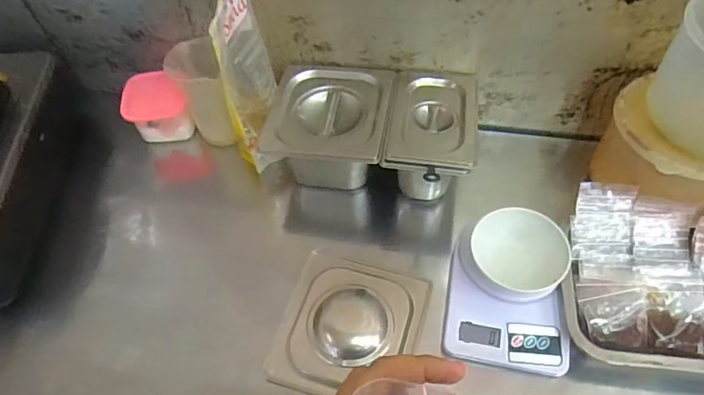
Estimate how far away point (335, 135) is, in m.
0.66
